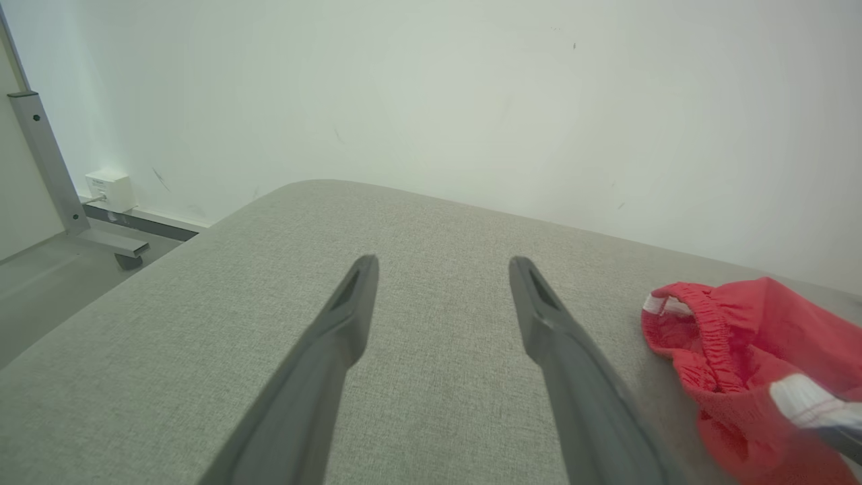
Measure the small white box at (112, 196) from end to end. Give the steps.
True size ≈ 10.7 cm
Edges: (105, 169), (117, 211)
Apparent size = √((117 - 105)² + (211 - 169)²) = 44 px
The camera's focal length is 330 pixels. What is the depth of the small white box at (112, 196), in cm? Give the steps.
Depth = focal length × true size / apparent size = 330 × 10.7 / 44 = 80.2 cm
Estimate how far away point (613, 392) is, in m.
0.062
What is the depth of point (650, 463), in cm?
5.0
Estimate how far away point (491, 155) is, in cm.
62.9
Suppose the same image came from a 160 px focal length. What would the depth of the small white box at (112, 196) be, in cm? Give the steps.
Depth = focal length × true size / apparent size = 160 × 10.7 / 44 = 38.9 cm
